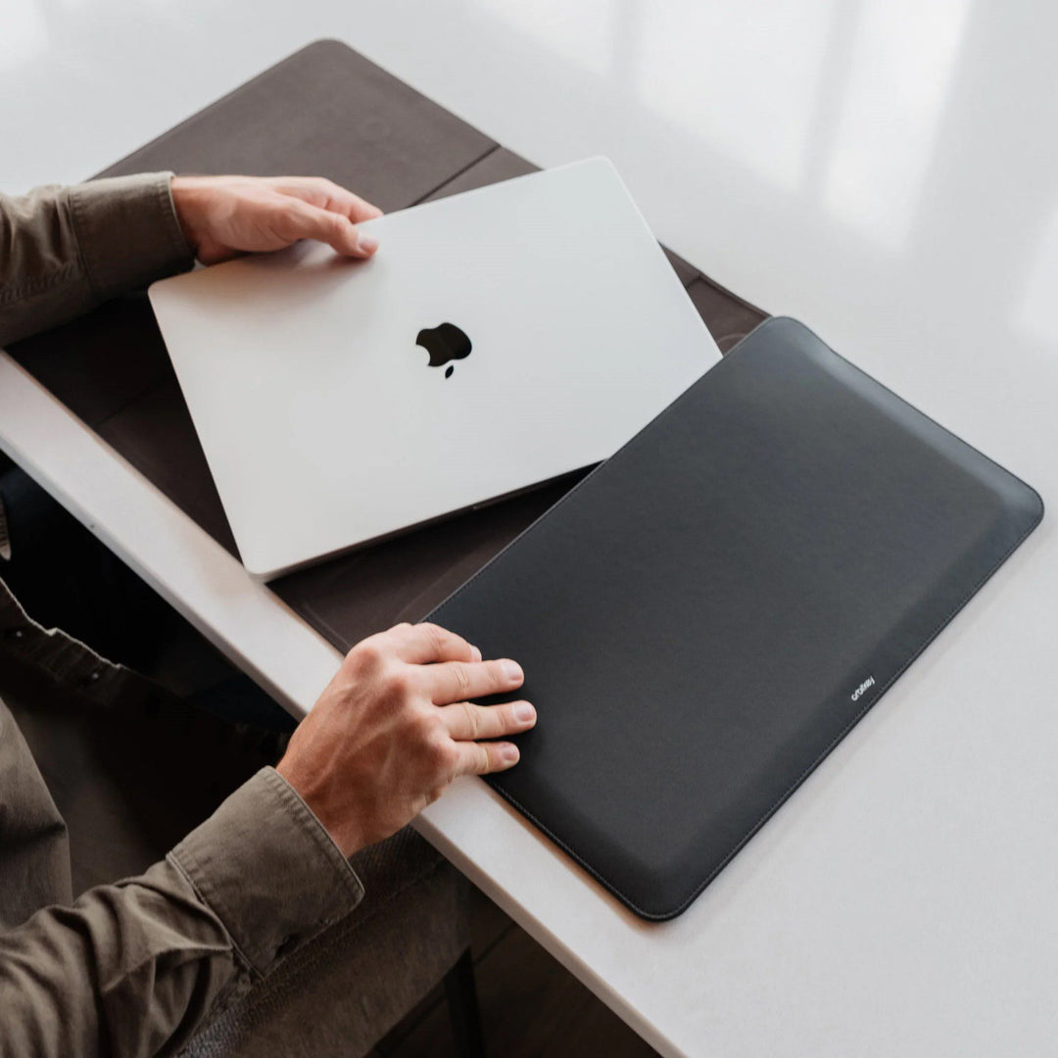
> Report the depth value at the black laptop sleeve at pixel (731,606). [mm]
approximately 1084 mm
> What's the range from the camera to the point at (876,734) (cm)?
approximately 106.8 cm
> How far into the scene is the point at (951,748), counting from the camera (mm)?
approximately 1063 mm
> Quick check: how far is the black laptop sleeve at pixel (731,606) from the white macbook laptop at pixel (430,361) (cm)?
approximately 24.8 cm
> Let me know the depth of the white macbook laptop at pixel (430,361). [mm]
approximately 1167 mm
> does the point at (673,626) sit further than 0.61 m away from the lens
yes
